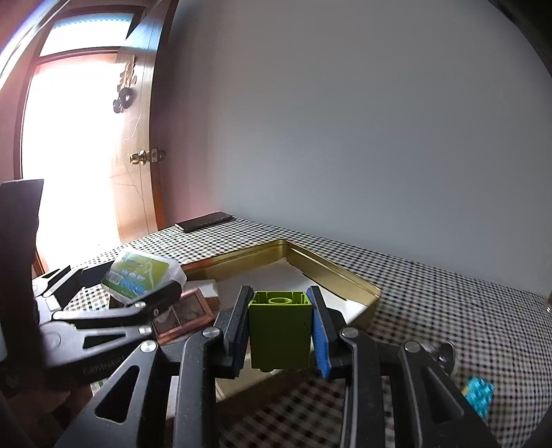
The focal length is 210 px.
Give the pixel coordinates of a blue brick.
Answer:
[480, 396]

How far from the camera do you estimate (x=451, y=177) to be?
0.30 meters

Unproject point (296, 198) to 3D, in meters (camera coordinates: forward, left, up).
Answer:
(0.523, -0.045, 0.096)

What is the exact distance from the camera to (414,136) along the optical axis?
320mm

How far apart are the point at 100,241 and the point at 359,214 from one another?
5.963 ft

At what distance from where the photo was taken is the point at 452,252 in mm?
335

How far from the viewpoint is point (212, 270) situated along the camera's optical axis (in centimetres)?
29.2

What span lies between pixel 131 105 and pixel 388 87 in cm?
104.9

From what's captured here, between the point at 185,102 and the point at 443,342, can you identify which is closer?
the point at 443,342

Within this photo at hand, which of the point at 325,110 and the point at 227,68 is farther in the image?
the point at 227,68

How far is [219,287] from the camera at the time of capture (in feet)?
0.96

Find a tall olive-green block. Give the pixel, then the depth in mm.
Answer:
[280,333], 97 mm

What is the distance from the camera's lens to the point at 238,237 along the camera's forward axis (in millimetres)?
483

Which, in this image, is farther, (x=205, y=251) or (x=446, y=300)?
(x=205, y=251)

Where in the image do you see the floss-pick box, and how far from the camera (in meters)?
[143,274], 0.146 meters

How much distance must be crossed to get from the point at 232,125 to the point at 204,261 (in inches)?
18.47

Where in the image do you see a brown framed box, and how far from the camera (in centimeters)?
[183, 319], 19.7 centimeters

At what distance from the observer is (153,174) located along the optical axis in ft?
2.36

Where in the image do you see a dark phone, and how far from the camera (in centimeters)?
(204, 221), 55.7 centimeters

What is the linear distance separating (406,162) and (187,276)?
0.44m

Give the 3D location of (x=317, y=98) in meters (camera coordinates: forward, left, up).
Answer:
(0.405, -0.090, 0.319)

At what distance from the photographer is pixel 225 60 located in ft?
1.64
